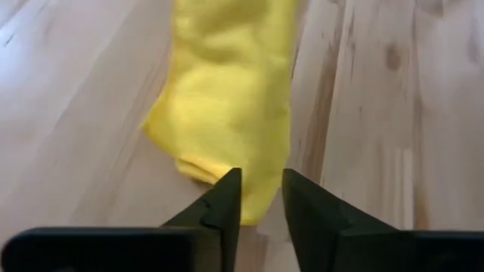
horizontal and vertical fingertip correction for the yellow cloth at (217,122): left by 1.0 inches; up by 0.6 inches
remaining stroke from the fingertips to the yellow cloth at (217,122): 1.7 inches
